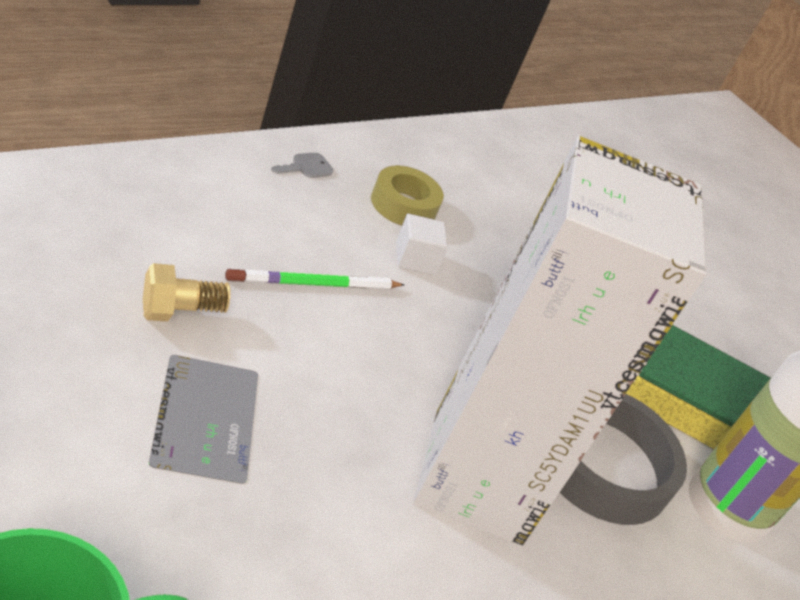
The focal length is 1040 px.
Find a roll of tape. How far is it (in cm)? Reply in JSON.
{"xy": [409, 186], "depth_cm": 82.3}
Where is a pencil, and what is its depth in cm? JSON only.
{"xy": [310, 279], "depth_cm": 70.6}
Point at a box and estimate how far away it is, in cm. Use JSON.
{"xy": [563, 338], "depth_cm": 50.6}
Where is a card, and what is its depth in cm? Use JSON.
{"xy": [205, 420], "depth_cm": 59.5}
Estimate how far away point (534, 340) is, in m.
0.510
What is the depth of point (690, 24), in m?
4.013
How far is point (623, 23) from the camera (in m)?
3.804
